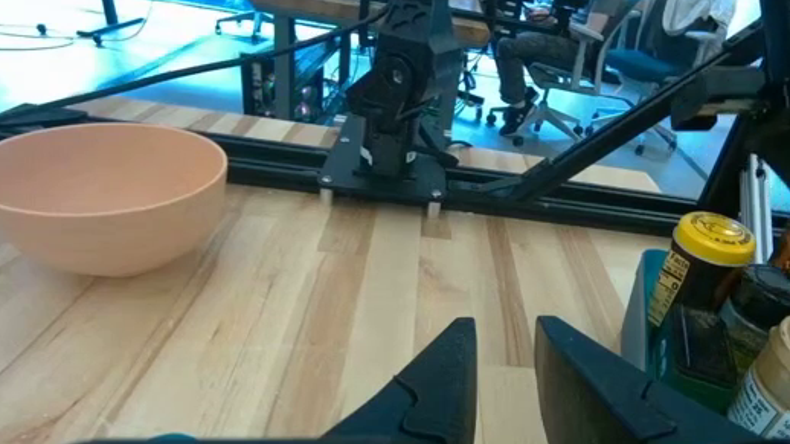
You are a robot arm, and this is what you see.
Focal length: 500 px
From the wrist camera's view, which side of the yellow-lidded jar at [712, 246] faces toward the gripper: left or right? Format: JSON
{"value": "left"}
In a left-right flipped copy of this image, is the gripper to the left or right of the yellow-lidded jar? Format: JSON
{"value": "right"}
